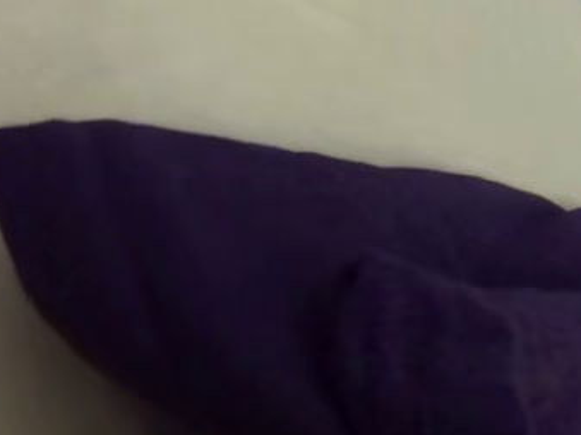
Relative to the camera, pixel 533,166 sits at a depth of 0.331 m.
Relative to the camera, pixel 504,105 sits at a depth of 0.327 m.
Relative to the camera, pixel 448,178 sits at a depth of 0.245 m.
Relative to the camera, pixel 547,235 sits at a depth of 0.260 m.
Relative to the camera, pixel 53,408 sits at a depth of 0.154 m.
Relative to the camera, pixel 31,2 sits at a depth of 0.179 m.
